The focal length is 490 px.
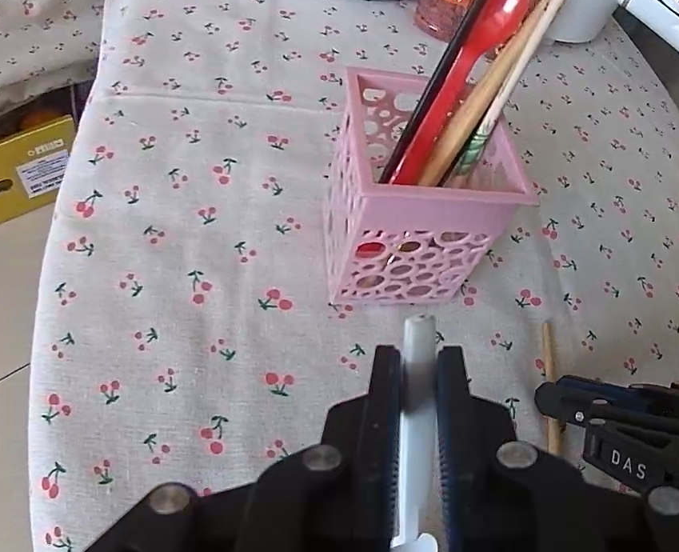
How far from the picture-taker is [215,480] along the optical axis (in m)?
0.208

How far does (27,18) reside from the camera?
16.57 inches

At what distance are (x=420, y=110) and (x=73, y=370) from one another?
0.212 meters

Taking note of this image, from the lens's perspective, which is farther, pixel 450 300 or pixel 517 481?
pixel 450 300

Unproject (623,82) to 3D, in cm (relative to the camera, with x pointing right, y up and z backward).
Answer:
(31.1, 21.5, -44.9)

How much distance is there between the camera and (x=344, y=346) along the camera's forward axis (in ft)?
0.832

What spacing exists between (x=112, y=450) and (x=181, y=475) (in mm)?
35

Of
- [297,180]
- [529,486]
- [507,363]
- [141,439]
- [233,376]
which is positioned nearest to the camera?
[529,486]

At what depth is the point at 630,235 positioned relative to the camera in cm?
33.4

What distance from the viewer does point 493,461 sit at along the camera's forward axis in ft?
0.247

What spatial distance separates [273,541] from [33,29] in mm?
602

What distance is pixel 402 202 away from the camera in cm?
18.6

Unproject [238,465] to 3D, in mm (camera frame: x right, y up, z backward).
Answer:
(-49, -87, -213)

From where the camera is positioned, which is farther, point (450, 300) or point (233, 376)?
point (450, 300)

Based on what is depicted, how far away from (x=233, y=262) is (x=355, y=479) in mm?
201

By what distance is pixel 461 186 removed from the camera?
24.1cm

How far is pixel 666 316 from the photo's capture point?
30.0 centimetres

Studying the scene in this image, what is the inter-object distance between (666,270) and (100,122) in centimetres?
42.8

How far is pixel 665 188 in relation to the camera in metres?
0.374

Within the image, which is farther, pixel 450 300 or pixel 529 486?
pixel 450 300

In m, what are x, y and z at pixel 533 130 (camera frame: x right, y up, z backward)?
(0.158, 0.120, -0.370)

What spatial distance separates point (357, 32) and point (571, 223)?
23.8 cm

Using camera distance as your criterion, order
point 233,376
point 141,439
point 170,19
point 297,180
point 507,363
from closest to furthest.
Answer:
point 141,439 < point 233,376 < point 507,363 < point 297,180 < point 170,19
